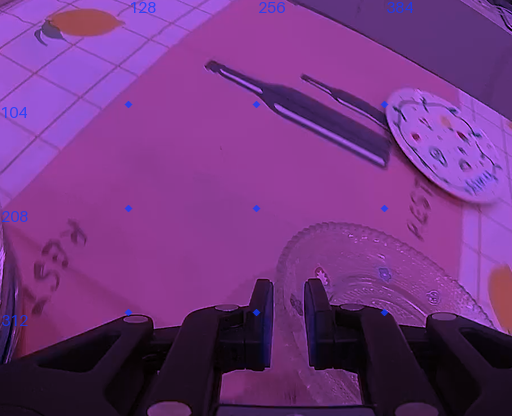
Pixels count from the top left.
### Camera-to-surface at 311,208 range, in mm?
289 mm.

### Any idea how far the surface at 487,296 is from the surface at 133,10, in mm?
407 mm.

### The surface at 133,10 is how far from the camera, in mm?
366 mm.

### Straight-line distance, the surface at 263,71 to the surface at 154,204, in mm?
180 mm.

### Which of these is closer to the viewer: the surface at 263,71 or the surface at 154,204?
The surface at 154,204.

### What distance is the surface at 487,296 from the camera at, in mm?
291 mm.

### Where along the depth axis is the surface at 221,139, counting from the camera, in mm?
301 mm.

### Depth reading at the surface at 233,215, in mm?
266 mm.

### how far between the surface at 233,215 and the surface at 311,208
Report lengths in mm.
57 mm.

